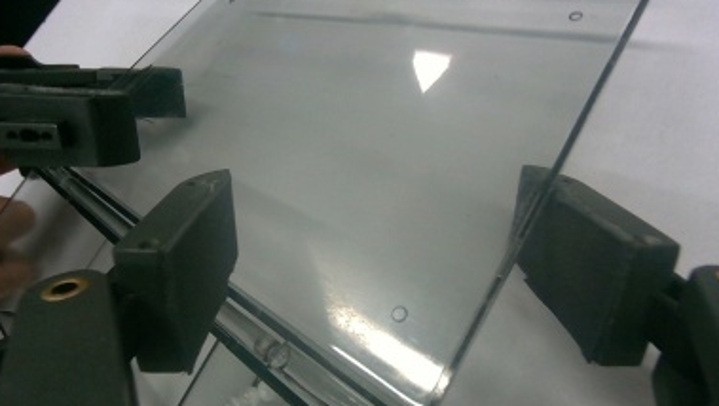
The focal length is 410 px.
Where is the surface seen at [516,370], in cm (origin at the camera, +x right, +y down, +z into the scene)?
(3.8, 4.1, 10.2)

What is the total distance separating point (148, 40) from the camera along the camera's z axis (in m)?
0.273

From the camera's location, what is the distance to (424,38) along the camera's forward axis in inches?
6.38

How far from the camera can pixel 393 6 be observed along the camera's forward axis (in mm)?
179

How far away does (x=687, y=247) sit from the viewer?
0.098m

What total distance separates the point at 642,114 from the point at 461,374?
0.280ft

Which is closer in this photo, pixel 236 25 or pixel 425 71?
pixel 425 71

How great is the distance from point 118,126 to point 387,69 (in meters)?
0.100

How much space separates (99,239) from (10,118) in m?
0.083

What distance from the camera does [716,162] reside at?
0.102 metres

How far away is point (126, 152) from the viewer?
137mm

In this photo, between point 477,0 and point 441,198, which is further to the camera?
point 477,0

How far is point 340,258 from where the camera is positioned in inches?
4.72

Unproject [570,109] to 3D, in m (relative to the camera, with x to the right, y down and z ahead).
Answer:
(0.062, -0.028, 0.124)

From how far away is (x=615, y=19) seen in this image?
0.427 feet

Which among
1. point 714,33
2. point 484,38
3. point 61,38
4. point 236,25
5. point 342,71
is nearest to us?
point 714,33

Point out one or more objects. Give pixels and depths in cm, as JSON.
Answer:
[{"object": "lid", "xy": [399, 133], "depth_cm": 14.4}]

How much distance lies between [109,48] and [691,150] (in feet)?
1.140
